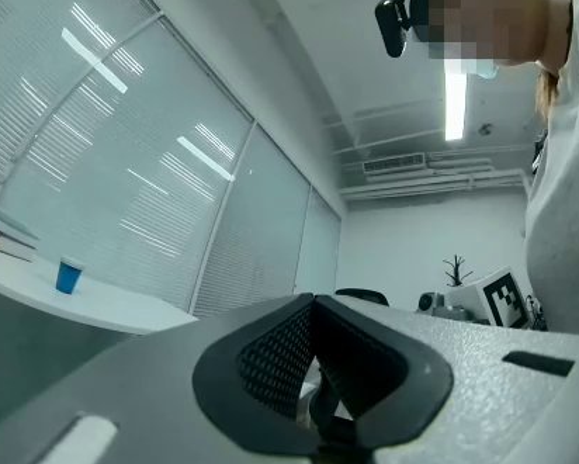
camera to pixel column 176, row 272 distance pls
1.18 m
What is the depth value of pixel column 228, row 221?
1.49 m
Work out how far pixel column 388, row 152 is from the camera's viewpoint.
2.99 m
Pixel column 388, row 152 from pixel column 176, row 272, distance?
3.23 m
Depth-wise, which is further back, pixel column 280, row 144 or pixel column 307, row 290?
Pixel column 307, row 290
